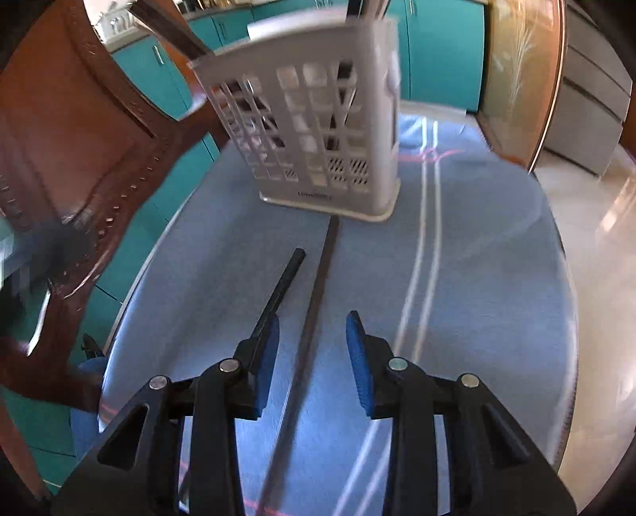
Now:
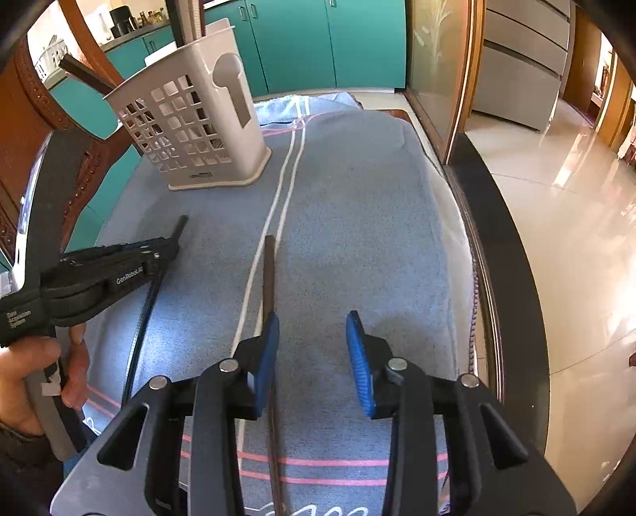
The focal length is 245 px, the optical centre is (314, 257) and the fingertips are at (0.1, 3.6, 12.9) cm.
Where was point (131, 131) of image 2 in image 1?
[223, 117]
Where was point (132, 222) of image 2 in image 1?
[213, 233]
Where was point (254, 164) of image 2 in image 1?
[388, 199]
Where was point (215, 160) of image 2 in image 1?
[346, 184]
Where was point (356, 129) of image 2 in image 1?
[498, 183]
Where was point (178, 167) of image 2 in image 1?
[285, 178]
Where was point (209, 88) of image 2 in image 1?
[378, 92]
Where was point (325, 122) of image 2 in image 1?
[467, 164]
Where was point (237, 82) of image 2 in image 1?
[396, 90]
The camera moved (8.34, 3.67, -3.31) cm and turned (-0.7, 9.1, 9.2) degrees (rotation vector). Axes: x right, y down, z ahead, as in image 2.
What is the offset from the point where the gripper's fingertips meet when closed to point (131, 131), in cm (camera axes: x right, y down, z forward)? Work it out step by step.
Same point in image 1: (223, 117)
Lens distortion: too large to triangulate
Depth: about 18.0 cm
Right of the camera: about -19.7 cm
Down from the camera: about -13.5 cm
Offset = (right, down, depth) - fingertips = (-19.7, -13.5, 18.0) - (0.1, 3.6, 12.9) = (-19.8, -17.1, 5.1) cm
Would closing now pinch that exact spot? no
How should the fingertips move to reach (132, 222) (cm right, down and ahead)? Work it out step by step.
Same point in image 1: (213, 233)
Lens distortion: too large to triangulate
Depth: about 23.7 cm
Right of the camera: about -22.4 cm
Down from the camera: about -4.3 cm
Offset = (right, down, depth) - fingertips = (-22.4, -4.3, 23.7) - (0.1, 3.6, 12.9) = (-22.5, -7.9, 10.8) cm
Would closing now pinch that exact spot? no
